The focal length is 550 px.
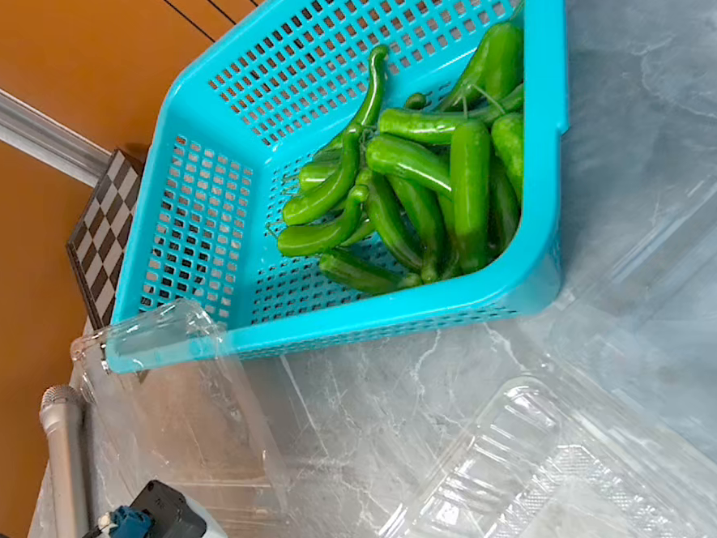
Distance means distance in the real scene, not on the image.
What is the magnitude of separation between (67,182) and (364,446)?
25.78 inches

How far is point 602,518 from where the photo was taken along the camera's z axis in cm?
25.4

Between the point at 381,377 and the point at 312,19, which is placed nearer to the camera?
the point at 381,377

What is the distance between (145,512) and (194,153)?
33.0 centimetres

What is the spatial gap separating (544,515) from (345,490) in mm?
131

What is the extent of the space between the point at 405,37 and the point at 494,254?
18.8cm

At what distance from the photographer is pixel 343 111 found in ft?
1.58

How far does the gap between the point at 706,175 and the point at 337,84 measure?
276 millimetres

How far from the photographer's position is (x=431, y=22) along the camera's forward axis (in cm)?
41.4

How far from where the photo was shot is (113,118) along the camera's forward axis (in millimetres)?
734

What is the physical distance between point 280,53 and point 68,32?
303 mm

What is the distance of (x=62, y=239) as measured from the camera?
763mm

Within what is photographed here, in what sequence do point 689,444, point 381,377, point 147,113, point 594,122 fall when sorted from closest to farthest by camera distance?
point 689,444 → point 594,122 → point 381,377 → point 147,113

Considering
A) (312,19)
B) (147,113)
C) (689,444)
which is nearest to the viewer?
(689,444)

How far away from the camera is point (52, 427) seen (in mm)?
594

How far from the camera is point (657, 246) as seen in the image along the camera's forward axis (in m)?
0.29

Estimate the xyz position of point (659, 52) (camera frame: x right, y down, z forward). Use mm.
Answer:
(162, -108, 328)

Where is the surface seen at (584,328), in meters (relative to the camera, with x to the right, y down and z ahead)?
(0.116, 0.030, 0.294)

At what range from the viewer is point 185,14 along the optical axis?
560mm

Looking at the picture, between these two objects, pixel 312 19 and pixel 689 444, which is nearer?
pixel 689 444

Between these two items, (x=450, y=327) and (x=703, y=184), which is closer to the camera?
(x=703, y=184)

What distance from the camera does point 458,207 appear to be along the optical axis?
31.9 centimetres

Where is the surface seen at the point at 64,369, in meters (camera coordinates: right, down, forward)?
(-0.416, 0.133, 0.726)
